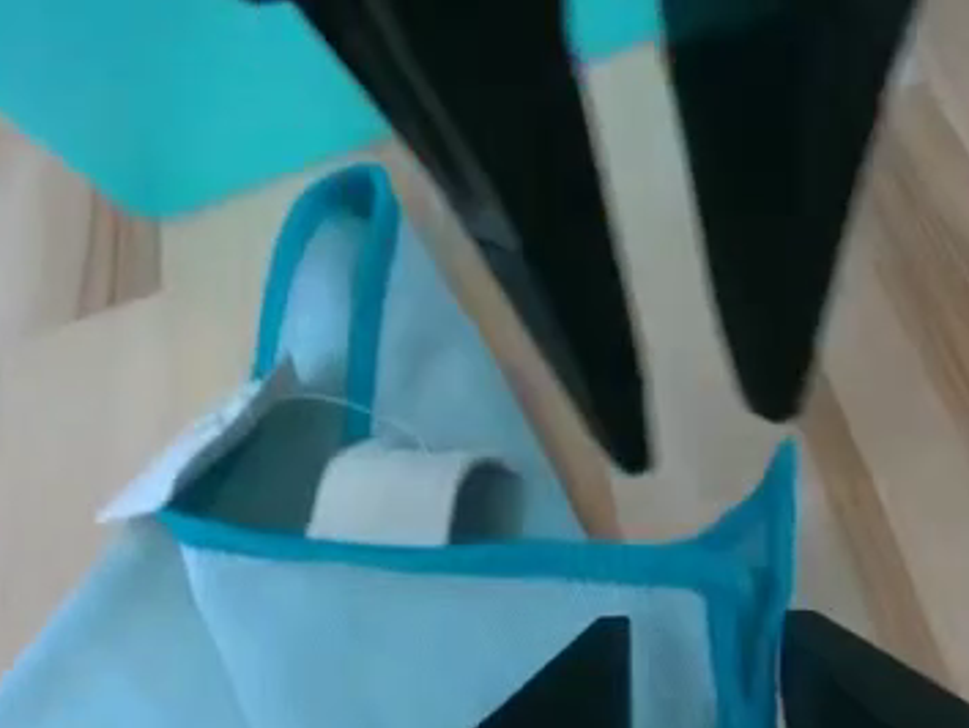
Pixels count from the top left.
To center the light blue microfiber towel located at (266, 666) on the gripper's axis, what sideways and vertical motion is required? (in metres) Reply in plain English.

Jog 0.069 m left and 0.021 m down.

How far are the gripper fingertips from the small white care label located at (223, 425)? (in metres) Reply in plain English.

0.108 m away.

